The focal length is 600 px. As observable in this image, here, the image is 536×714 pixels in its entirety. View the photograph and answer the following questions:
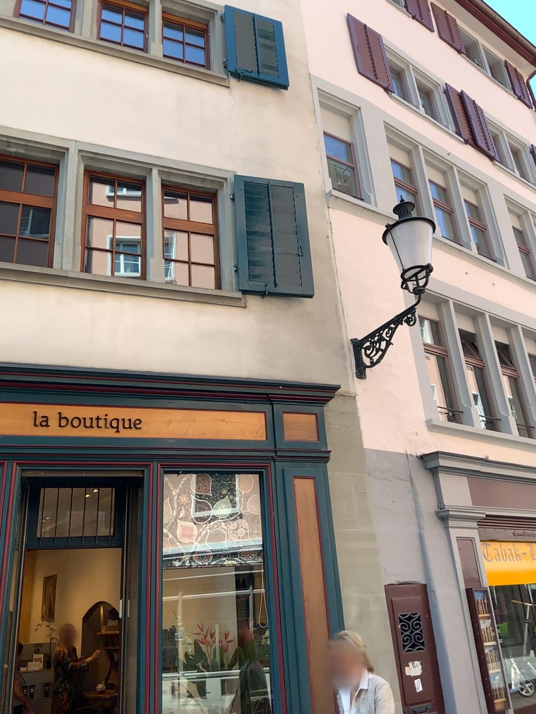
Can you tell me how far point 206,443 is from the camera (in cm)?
485

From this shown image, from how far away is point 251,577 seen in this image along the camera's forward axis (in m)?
4.78

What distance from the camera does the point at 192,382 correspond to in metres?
4.92

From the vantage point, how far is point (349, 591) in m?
4.90

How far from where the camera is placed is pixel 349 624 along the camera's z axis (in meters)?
4.80

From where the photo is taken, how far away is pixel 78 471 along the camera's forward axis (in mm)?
4484

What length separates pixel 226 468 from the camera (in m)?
4.90

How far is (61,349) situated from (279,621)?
8.88 ft

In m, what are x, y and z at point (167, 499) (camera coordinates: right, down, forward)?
(-0.79, 1.13, 4.66)

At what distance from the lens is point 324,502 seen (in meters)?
4.97

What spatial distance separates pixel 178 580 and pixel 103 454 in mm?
1135

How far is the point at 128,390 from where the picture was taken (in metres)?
4.75

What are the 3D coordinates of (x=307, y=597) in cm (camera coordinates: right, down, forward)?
(30, 188, 464)

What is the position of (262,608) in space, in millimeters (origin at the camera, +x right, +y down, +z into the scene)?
(-52, 1987, 4688)
